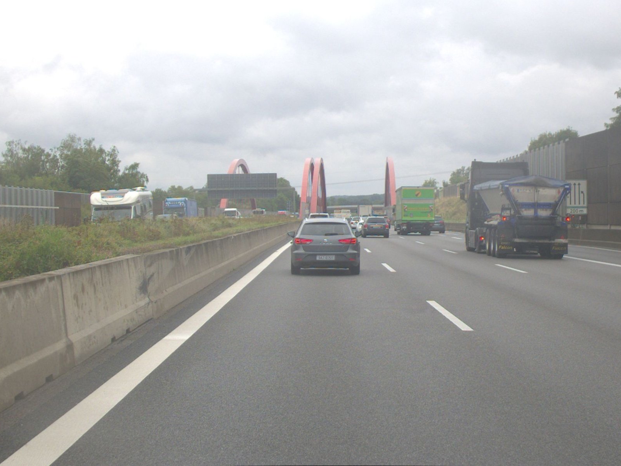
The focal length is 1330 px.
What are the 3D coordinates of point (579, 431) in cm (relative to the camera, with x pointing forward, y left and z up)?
(937, -190, -139)

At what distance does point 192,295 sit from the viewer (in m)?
22.5

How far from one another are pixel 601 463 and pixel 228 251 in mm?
23804

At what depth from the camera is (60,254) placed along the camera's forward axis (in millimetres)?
20792

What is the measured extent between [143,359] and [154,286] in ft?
14.6

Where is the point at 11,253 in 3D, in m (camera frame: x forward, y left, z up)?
(21.58, 4.83, -0.33)

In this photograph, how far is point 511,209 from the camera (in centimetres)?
5131

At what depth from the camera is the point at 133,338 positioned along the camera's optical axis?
15.9 m

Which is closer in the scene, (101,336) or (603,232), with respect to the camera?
(101,336)

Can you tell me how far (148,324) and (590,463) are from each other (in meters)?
9.80

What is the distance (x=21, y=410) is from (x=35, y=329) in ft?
3.63

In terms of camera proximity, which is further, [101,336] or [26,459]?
[101,336]

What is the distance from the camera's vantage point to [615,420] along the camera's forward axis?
9.93 m

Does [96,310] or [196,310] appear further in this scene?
[196,310]

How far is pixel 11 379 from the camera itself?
10.1 meters

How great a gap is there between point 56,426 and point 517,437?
3.28 m

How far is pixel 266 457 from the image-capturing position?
8.41m

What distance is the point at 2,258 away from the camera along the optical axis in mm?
21483

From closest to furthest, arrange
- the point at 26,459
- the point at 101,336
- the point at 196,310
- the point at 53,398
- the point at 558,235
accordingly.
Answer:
the point at 26,459 → the point at 53,398 → the point at 101,336 → the point at 196,310 → the point at 558,235

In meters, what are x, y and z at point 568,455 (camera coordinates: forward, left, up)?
(8.45, -1.64, -1.41)

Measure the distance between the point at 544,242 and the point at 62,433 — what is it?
38.7 m

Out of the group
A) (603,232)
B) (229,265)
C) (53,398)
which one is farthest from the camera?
(603,232)

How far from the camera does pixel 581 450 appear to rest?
8640mm
